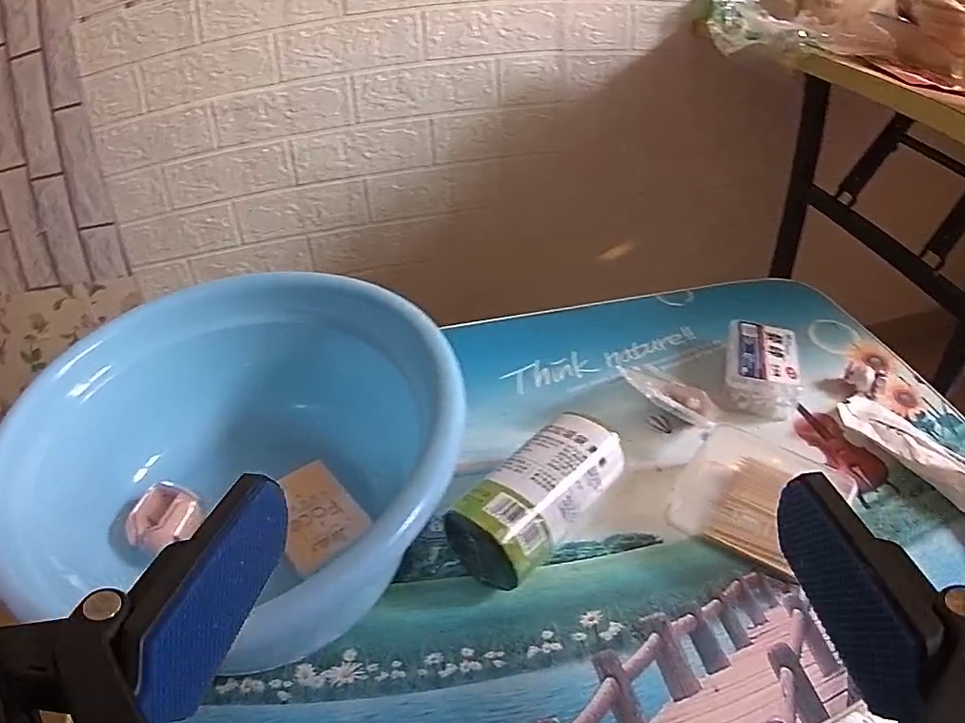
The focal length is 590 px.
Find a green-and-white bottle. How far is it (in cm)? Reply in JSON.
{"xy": [534, 496], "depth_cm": 25.6}
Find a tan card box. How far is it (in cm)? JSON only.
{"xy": [324, 520], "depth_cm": 26.5}
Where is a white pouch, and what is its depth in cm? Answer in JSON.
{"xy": [944, 463], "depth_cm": 28.4}
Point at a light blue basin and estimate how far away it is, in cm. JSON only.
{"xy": [228, 415], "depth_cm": 33.6}
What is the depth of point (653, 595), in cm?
25.4
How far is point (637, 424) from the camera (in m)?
0.359
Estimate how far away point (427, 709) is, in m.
0.205
